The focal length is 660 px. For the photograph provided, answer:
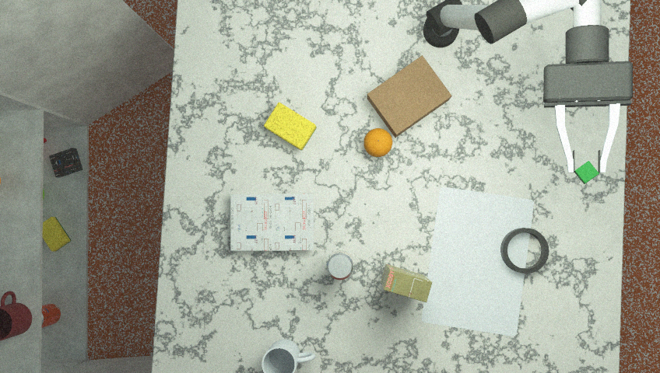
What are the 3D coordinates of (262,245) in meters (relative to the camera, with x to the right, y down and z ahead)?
(-0.143, 0.125, 1.405)

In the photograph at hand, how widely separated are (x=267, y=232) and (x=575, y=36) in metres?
0.715

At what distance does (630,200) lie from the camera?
205.5 centimetres

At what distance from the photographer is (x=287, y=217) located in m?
1.407

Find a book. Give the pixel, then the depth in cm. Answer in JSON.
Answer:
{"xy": [272, 221], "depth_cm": 140.7}

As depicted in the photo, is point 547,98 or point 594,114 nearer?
point 547,98

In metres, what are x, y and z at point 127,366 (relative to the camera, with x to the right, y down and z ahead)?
(-0.595, 0.528, 1.938)

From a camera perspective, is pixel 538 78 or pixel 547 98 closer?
pixel 547 98

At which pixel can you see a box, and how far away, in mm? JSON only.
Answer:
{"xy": [408, 96], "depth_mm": 1385}

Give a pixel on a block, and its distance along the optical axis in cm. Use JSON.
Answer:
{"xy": [586, 172], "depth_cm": 107.9}

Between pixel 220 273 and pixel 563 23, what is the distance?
3.020 feet

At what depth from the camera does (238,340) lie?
1.422 m

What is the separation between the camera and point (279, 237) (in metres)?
1.405

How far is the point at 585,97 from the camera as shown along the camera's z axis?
1075mm

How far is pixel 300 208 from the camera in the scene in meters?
1.406

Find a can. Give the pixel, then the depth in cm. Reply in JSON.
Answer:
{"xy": [340, 265], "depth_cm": 128.8}

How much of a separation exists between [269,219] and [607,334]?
0.751 metres

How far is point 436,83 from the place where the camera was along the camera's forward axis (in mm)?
1384

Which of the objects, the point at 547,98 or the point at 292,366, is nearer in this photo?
the point at 547,98

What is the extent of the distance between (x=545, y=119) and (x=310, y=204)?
53.9 centimetres

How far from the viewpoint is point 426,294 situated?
4.042 feet
